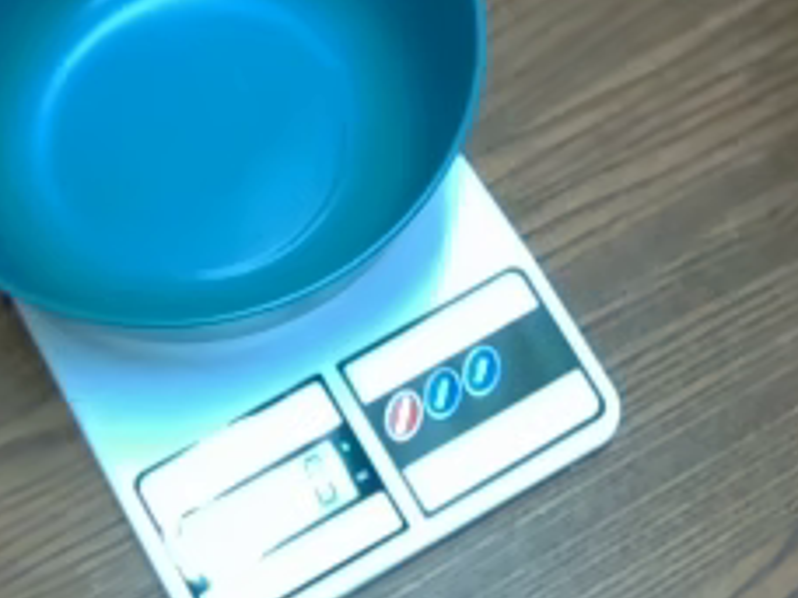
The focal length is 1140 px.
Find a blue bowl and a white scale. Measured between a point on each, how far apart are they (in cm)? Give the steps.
Blue bowl: at (176, 33), depth ~ 37.4 cm
White scale: at (309, 442), depth ~ 35.4 cm
Gap across the image ~ 14.0 cm
Depth gap = 37.4 - 35.4 = 2.0 cm
Distance = sqrt(gap across the image**2 + depth gap**2) = sqrt(14.0**2 + 2.0**2) = 14.1 cm
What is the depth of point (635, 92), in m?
0.405
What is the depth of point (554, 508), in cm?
36.2
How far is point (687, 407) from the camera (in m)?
0.370
